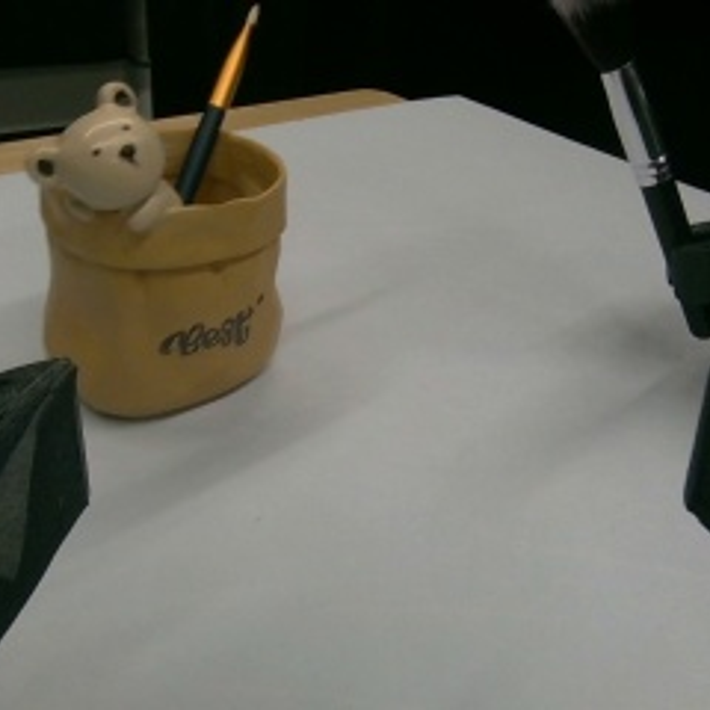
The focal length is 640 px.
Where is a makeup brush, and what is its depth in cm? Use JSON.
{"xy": [613, 48], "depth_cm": 22.1}
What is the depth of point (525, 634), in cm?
17.5
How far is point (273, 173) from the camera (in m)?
0.218
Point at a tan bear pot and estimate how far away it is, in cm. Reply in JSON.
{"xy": [164, 297], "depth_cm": 19.4}
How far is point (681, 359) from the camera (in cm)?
29.2
